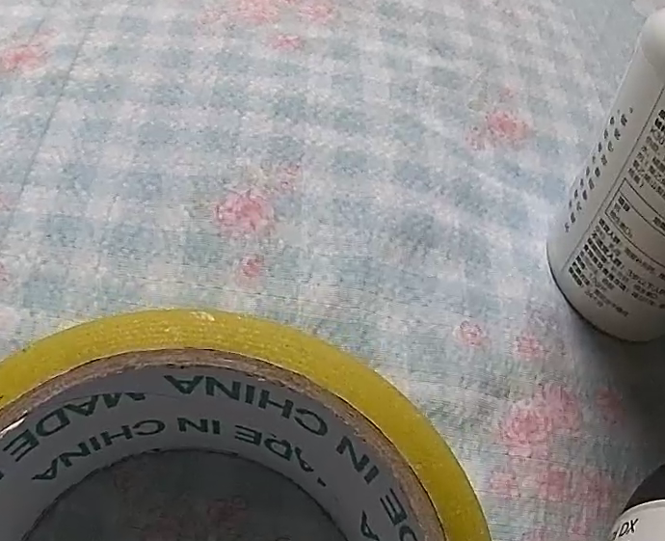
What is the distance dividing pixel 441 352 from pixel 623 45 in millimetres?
211

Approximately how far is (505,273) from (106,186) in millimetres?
106

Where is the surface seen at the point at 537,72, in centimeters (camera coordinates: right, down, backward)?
(8.2, -7.8, -21.5)

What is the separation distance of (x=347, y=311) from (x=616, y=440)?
78mm

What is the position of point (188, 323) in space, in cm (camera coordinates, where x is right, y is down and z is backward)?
(-2.2, 0.8, -8.9)

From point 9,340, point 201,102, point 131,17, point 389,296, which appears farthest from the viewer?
point 131,17

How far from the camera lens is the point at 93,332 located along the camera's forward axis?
86 mm

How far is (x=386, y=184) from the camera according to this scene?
16.3 centimetres

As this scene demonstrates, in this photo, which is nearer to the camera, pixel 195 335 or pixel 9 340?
pixel 195 335

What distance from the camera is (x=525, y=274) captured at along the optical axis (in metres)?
0.158

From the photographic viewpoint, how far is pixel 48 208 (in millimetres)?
138

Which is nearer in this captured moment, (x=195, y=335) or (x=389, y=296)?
(x=195, y=335)

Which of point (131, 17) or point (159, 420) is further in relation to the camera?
point (131, 17)

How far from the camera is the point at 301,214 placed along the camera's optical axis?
0.495 ft

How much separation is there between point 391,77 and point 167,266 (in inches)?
4.07

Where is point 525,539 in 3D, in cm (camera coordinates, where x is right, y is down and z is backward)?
(4.6, 5.6, -11.8)

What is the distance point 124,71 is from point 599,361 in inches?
6.30

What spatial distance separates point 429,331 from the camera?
14.0cm

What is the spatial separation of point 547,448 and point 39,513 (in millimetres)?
113

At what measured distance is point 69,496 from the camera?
0.103 m

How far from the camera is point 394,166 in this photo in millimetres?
168

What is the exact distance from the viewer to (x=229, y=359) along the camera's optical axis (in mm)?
88

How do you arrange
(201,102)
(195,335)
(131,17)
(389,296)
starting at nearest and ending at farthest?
(195,335)
(389,296)
(201,102)
(131,17)
